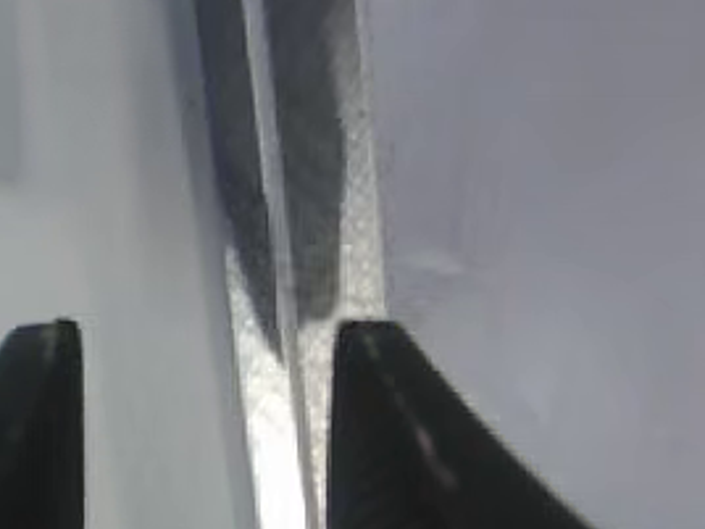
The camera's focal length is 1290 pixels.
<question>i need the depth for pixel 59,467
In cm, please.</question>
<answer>10.0 centimeters</answer>
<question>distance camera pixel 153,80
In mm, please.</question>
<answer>129 millimeters</answer>
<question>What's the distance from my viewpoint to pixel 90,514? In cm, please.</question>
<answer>15.2 centimeters</answer>
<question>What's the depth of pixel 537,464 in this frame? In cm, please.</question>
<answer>15.7 centimeters</answer>
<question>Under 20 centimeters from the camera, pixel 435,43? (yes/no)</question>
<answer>yes</answer>
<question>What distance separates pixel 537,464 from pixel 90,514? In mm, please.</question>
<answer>51 millimeters</answer>
